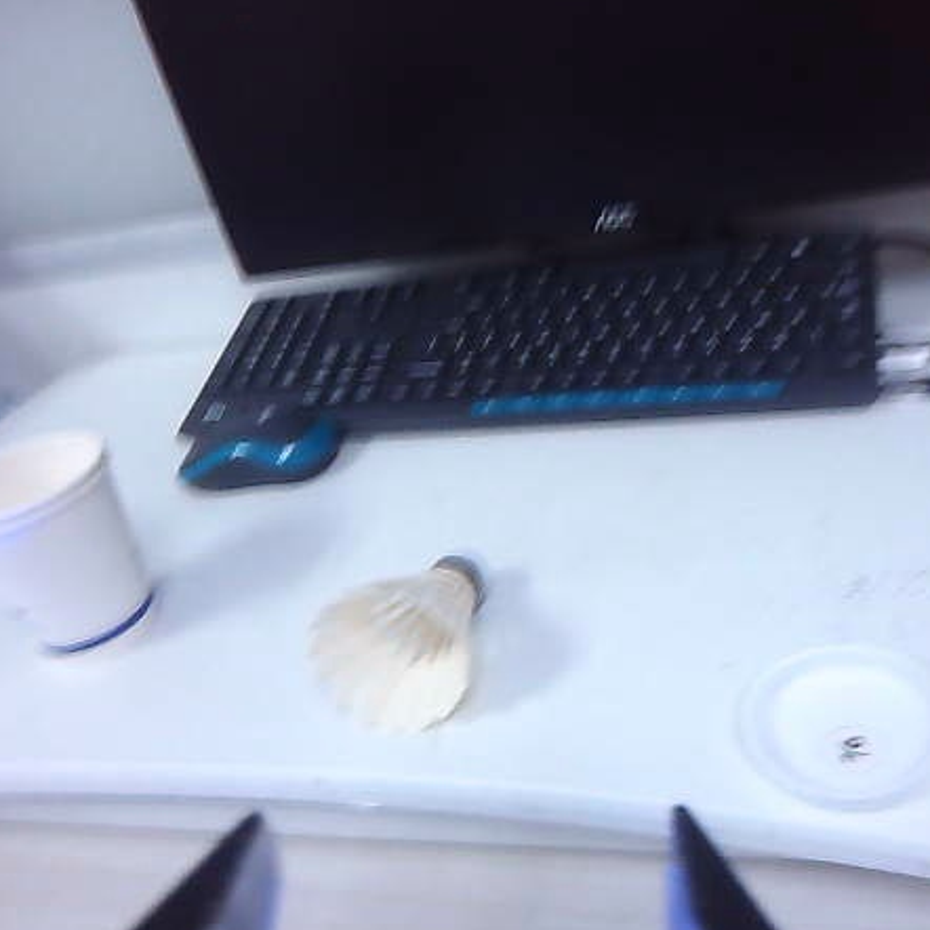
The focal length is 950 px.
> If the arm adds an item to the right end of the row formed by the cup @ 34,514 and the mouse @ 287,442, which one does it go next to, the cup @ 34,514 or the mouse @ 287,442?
the mouse
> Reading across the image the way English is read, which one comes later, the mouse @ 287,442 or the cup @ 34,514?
the mouse
